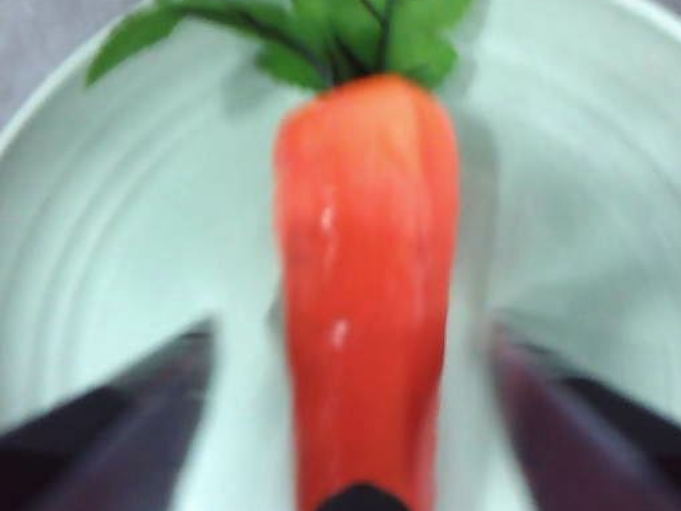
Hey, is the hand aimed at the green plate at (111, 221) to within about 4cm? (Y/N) N.
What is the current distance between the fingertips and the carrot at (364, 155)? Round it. 4cm.
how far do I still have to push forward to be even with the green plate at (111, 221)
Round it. 4cm.
